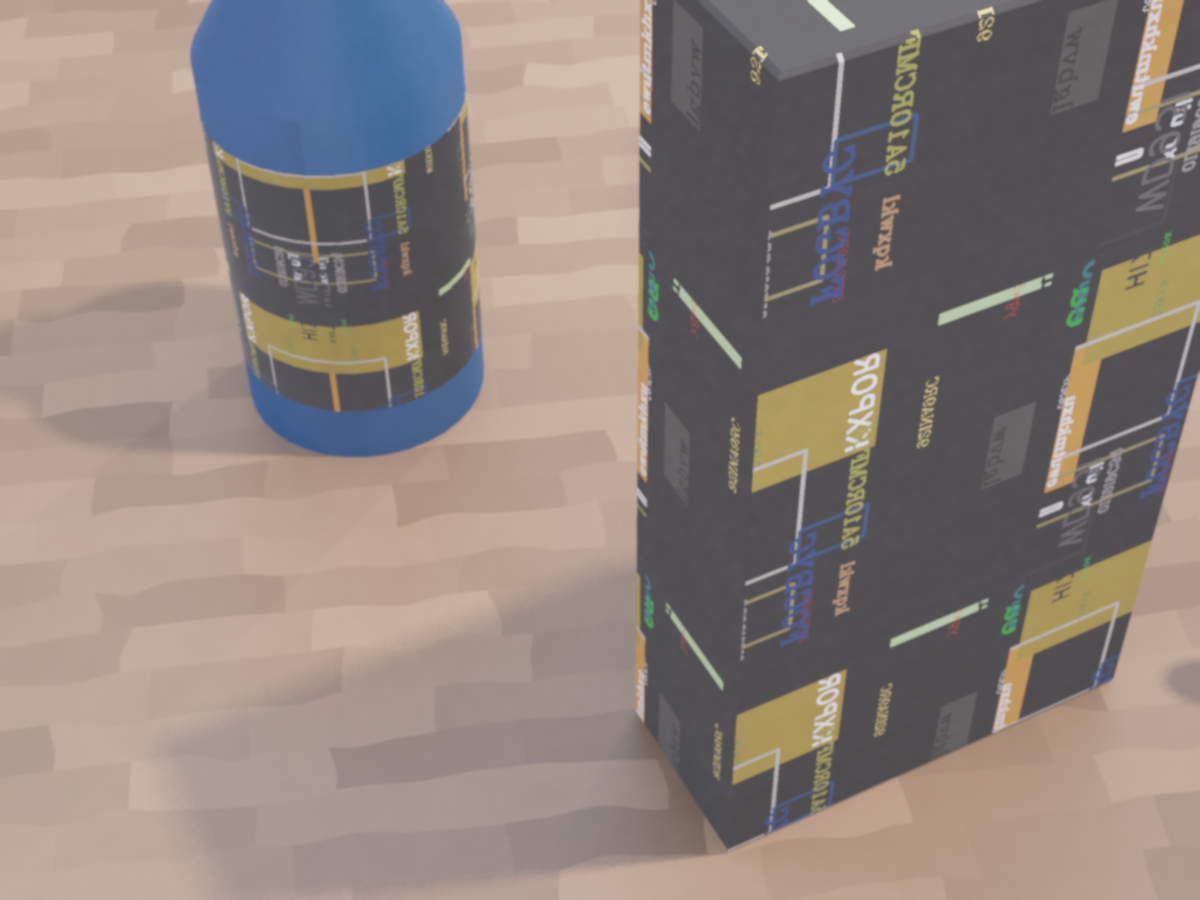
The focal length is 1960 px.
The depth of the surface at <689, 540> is 34 centimeters.
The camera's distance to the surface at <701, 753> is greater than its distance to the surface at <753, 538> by 6 centimeters.
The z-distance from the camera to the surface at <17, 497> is 45 centimeters.
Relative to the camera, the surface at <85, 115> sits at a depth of 56 centimeters.
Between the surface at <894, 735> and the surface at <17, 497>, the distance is 21 centimeters.
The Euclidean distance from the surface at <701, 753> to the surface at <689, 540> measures 5 centimeters.
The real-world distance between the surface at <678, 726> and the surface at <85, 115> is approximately 28 centimeters.
